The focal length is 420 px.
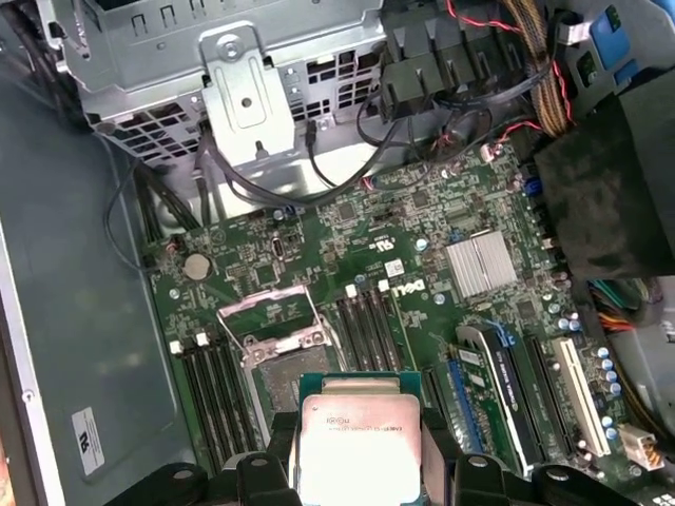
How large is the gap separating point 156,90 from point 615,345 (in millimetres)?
365

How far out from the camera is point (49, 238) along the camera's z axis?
218 millimetres

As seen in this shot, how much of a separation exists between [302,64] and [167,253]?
0.571ft

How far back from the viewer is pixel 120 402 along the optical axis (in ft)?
0.799

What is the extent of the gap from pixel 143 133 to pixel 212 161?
66 millimetres

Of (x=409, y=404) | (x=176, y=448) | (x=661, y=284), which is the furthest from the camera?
(x=176, y=448)

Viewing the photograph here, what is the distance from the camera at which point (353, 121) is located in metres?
0.350

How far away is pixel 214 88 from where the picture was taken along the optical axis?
253 millimetres

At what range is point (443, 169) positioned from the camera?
1.085 ft

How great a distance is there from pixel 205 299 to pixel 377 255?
0.450 ft

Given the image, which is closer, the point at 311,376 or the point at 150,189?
the point at 311,376

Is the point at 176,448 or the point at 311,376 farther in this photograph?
the point at 176,448

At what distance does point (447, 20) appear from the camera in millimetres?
257

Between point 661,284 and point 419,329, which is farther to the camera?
point 419,329

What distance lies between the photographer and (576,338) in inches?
12.28

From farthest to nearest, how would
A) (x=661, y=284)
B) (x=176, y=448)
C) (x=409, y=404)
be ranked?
(x=176, y=448), (x=661, y=284), (x=409, y=404)

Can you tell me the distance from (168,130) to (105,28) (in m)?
0.068

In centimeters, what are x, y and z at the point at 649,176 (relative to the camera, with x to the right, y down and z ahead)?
(15.8, -4.1, 20.9)

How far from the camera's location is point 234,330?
1.052 ft

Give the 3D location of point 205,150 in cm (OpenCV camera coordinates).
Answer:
(-10.4, -8.6, 33.3)

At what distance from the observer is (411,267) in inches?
12.75

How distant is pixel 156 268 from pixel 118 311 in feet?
0.191

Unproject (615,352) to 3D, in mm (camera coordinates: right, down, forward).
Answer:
(211, 72, 312)
